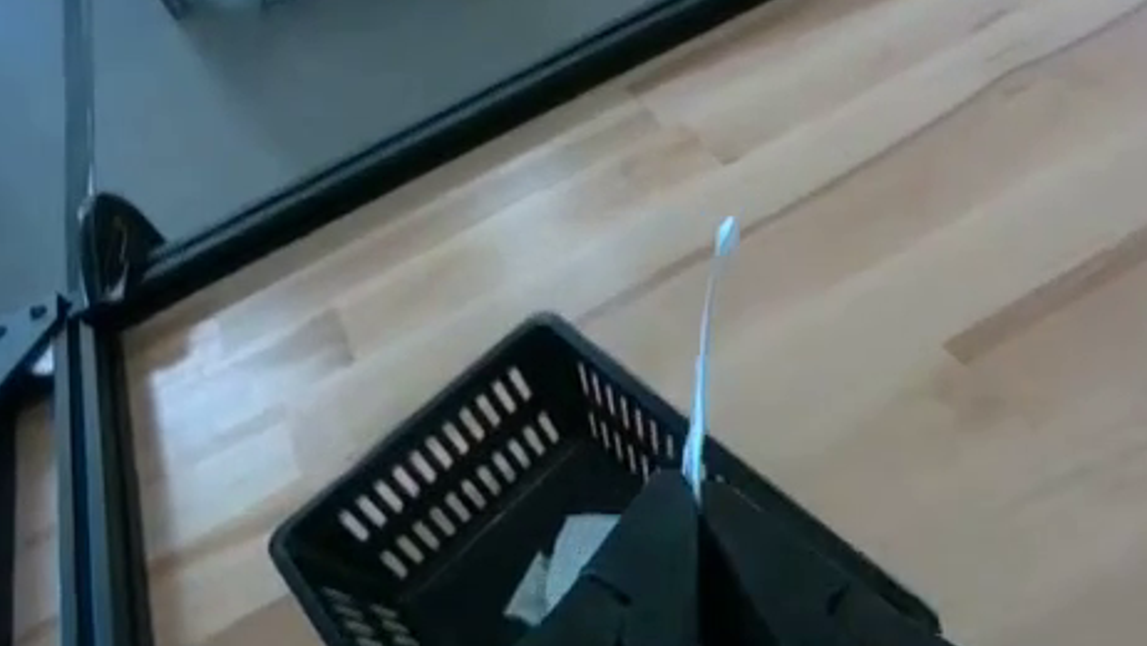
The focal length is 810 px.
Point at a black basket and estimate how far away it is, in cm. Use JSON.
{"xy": [535, 448], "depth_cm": 28.5}
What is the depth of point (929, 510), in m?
0.255
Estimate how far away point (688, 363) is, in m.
0.308
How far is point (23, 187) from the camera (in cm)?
220.7
